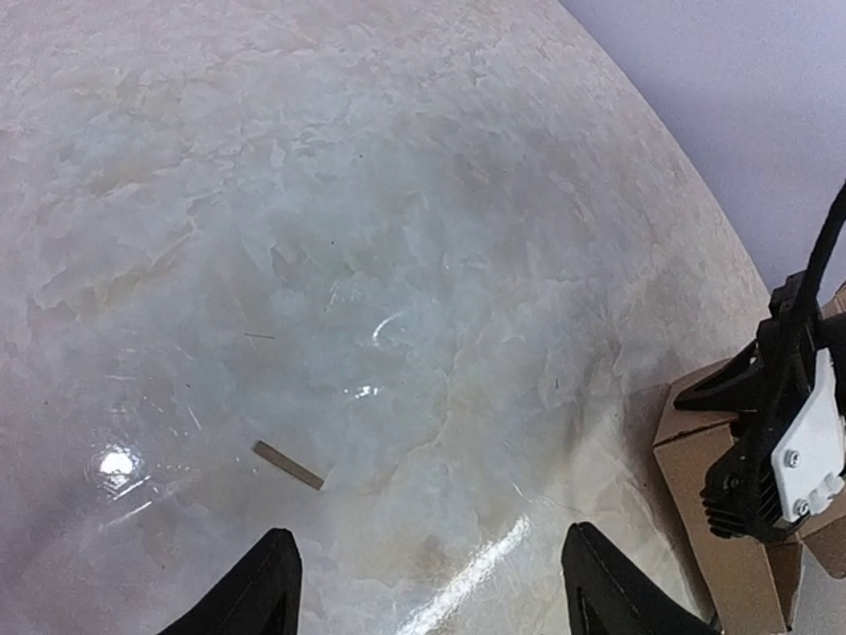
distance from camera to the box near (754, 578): 7.9 in
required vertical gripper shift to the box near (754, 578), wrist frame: down: 5.5 in
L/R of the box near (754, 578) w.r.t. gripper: right
